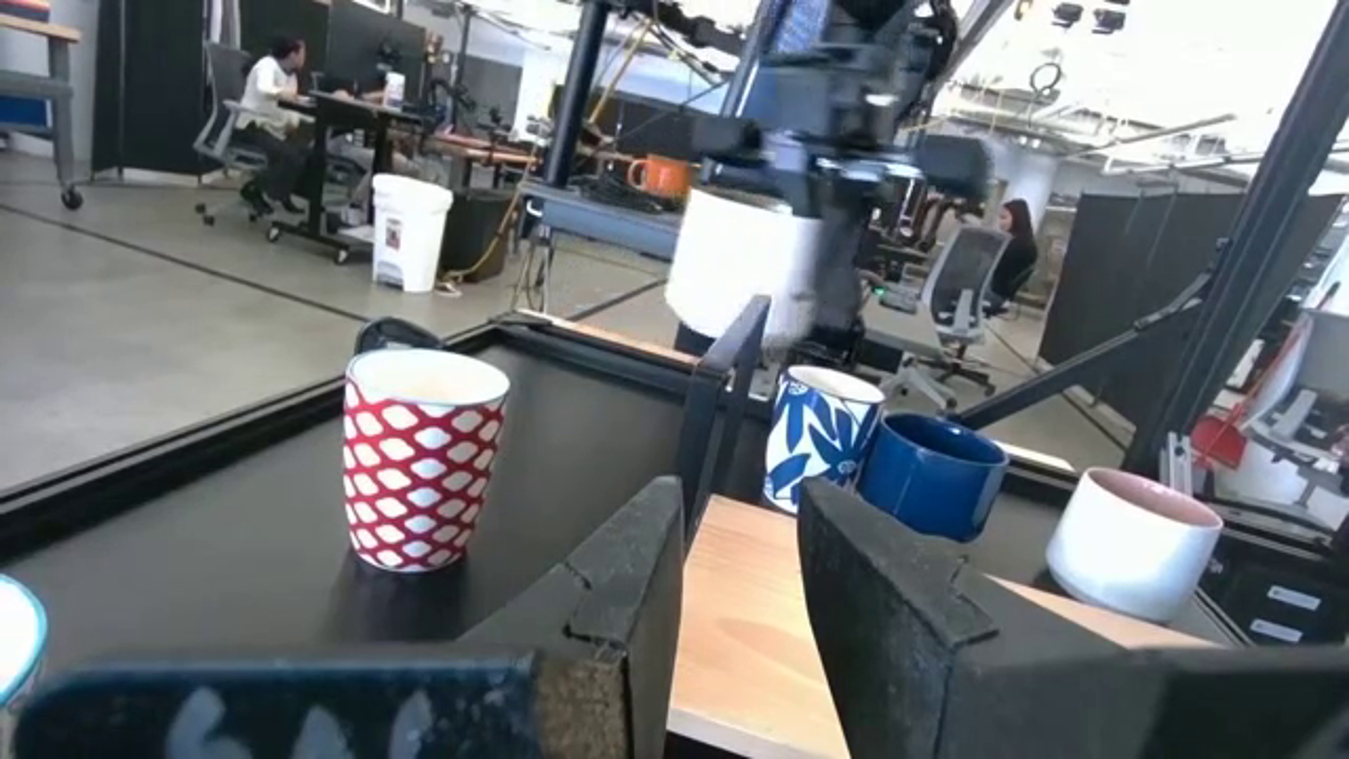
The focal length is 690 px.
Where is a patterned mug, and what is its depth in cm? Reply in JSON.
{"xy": [831, 403], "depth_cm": 52.7}
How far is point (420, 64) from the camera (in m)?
4.46
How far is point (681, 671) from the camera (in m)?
0.28
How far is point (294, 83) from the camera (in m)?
3.86
